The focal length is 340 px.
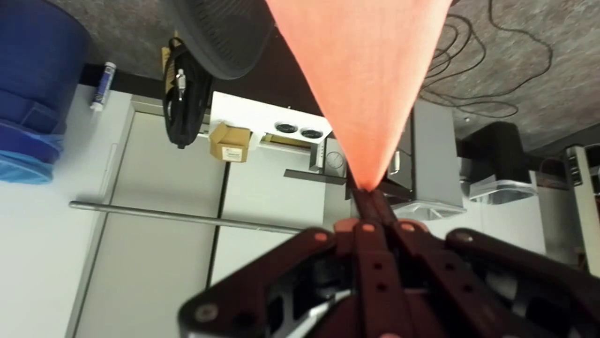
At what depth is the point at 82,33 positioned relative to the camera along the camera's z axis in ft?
7.007

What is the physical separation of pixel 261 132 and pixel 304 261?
6.323 ft

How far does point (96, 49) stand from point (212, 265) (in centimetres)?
165.9

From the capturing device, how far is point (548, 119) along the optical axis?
2698mm

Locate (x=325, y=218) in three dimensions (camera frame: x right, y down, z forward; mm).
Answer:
(174, 358, 2488)

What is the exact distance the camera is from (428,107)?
8.168 ft

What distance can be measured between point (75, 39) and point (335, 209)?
199.4cm

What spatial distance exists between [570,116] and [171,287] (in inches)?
124.01

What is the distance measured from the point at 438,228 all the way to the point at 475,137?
87.3cm

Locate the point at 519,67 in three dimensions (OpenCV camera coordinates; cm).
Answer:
(133.0, -62.0, 209.8)

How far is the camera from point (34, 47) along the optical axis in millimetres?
1869

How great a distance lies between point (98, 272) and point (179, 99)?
1.275 meters

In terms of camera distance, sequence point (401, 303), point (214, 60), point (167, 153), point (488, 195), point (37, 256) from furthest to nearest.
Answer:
1. point (488, 195)
2. point (167, 153)
3. point (37, 256)
4. point (214, 60)
5. point (401, 303)

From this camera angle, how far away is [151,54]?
233.4cm

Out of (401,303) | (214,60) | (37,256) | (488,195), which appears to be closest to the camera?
(401,303)

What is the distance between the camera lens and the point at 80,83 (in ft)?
8.107

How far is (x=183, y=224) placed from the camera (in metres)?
2.349

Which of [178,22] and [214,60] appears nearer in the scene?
[178,22]

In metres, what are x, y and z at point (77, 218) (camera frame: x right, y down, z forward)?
(-1.410, 0.312, 2.172)

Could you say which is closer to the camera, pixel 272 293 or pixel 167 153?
pixel 272 293

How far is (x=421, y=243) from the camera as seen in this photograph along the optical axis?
11.6cm

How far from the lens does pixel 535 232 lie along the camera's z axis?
3288mm

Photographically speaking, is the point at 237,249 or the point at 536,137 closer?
the point at 237,249
